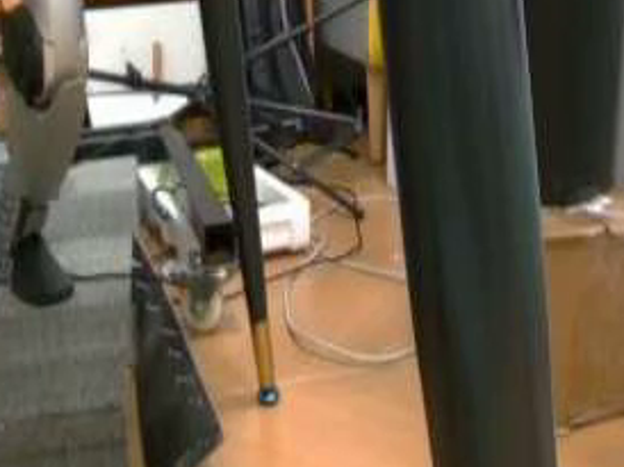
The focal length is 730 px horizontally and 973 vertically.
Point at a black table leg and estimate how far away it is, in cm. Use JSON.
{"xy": [442, 160], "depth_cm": 24.6}
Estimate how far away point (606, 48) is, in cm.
93.0
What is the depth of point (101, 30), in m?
2.13
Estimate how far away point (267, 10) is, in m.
2.19
